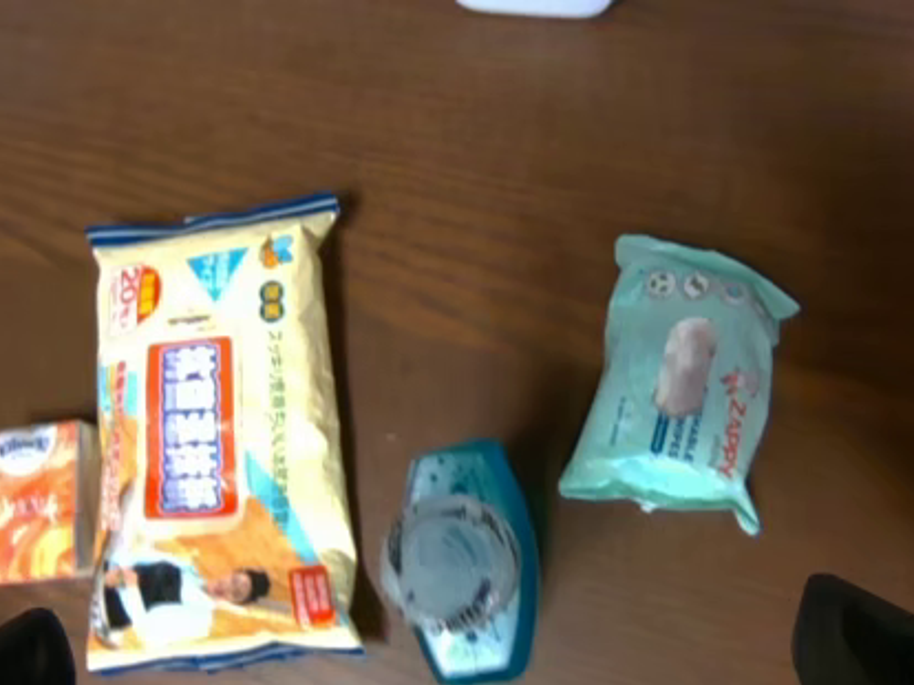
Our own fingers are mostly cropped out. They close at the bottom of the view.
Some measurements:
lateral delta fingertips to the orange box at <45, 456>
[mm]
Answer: Left by 178mm.
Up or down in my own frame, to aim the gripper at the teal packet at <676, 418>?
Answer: Down.
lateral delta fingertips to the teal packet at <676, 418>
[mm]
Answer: Right by 108mm.
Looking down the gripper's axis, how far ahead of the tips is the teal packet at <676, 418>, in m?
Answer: 0.20m.
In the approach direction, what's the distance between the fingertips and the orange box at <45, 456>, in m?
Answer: 0.23m.
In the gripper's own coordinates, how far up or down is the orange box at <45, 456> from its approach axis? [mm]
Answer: Down by 98mm.
